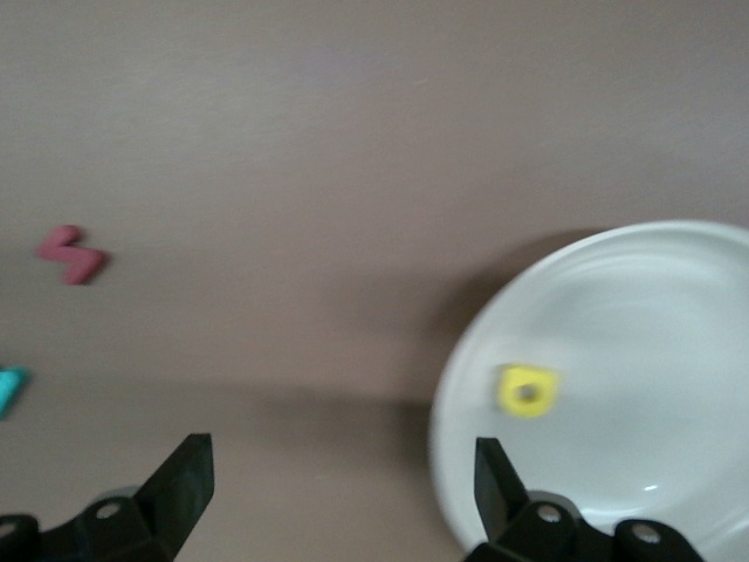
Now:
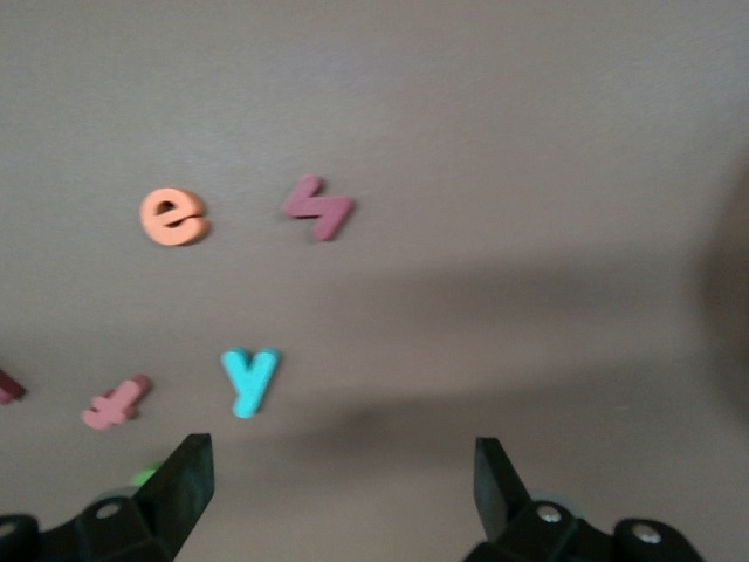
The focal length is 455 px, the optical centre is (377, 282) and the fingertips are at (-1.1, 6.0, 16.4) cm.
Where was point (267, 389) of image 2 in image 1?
[10, 402]
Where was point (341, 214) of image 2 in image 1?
[90, 265]
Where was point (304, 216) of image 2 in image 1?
[53, 262]
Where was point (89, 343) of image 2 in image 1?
out of view
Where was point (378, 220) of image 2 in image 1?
[126, 275]
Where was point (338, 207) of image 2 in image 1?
[88, 259]
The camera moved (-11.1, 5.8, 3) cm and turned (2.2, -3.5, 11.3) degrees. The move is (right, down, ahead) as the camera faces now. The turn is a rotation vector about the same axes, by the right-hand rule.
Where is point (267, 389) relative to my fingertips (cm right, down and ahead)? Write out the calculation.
In image 1: (10, 402)
Lens distortion: small
Without the rotation = (10, 402) rotated by (-2.2, 3.5, -11.3) degrees = (80, 480)
Shift in x = 80 - 267 = -187 px
Pixels from centre = 80 - 377 = -297 px
Depth = (focal length * move right - pixels from centre * move ahead) / shift = (455 * (-11.1) - (-297) * 3) / (-187) = (-5050.5 - (-891)) / (-187) = -4159.5 / (-187) = 22.2 cm
Right of the camera = (x - centre x) * depth / focal length = (267 - 377) * 22.2 / 455 = -5.4 cm
Down from the camera = (y - centre y) * depth / focal length = (389 - 282) * 22.2 / 455 = 5.2 cm
Offset = (right, down, depth) - fingertips = (-5.4, 5.2, 22.2) - (-1.1, 6.0, 16.4) = (-4.3, -0.8, 5.8) cm
Between the fingers? no
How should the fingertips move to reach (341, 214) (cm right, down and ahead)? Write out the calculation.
In image 1: (90, 265)
Lens distortion: small
Without the rotation = (90, 265) rotated by (-2.2, 3.5, -11.3) degrees = (131, 335)
Shift in x = 131 - 341 = -210 px
Pixels from centre = 131 - 377 = -246 px
Depth = (focal length * move right - pixels from centre * move ahead) / shift = (455 * (-11.1) - (-246) * 3) / (-210) = (-5050.5 - (-738)) / (-210) = -4312.5 / (-210) = 20.5 cm
Right of the camera = (x - centre x) * depth / focal length = (341 - 377) * 20.5 / 455 = -1.6 cm
Down from the camera = (y - centre y) * depth / focal length = (214 - 282) * 20.5 / 455 = -3.1 cm
Offset = (right, down, depth) - fingertips = (-1.6, -3.1, 20.5) - (-1.1, 6.0, 16.4) = (-0.5, -9.1, 4.1) cm
Between the fingers? no
